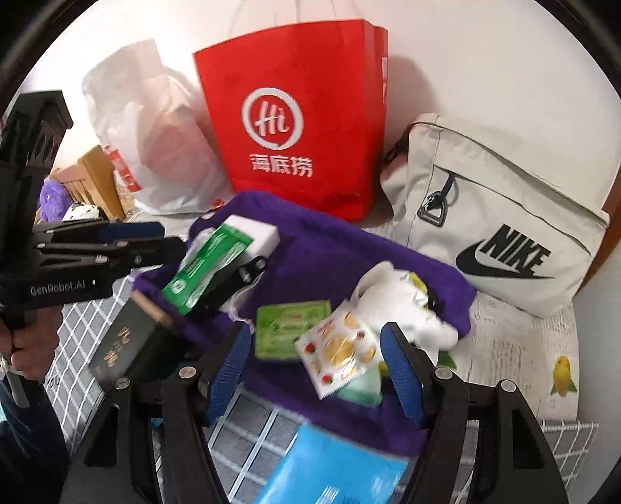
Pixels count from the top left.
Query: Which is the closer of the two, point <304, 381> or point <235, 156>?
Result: point <304, 381>
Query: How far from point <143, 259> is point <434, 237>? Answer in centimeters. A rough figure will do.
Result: 27
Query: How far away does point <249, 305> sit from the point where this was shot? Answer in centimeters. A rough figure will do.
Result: 26
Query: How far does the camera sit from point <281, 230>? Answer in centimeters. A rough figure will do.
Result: 33
